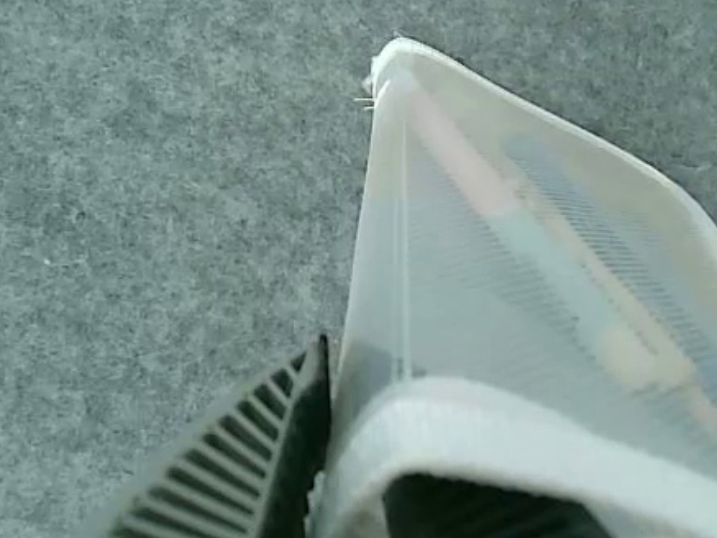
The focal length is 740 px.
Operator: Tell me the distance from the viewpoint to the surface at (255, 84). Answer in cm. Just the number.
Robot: 26.4
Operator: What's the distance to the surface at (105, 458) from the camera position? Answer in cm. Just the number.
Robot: 25.3
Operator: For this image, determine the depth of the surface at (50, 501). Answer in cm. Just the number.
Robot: 25.0
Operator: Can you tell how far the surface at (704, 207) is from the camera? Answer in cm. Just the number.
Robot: 27.1
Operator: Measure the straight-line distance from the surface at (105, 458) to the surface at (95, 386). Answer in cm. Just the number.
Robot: 2.4
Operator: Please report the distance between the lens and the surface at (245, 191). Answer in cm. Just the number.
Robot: 26.1
